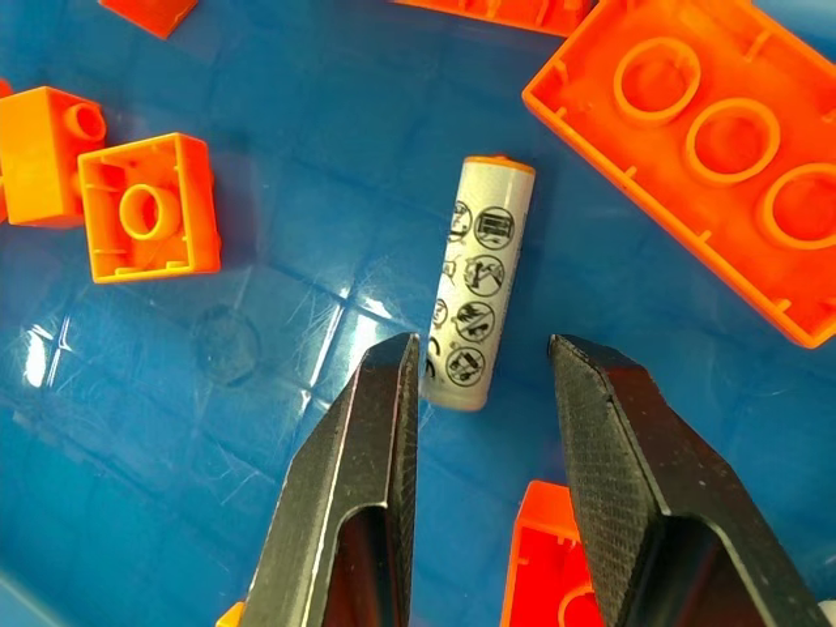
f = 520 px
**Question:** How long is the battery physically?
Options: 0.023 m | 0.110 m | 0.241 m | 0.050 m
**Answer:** 0.050 m

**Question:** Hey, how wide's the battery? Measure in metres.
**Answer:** 0.015 m

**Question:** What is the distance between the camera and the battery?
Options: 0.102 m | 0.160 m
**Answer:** 0.102 m

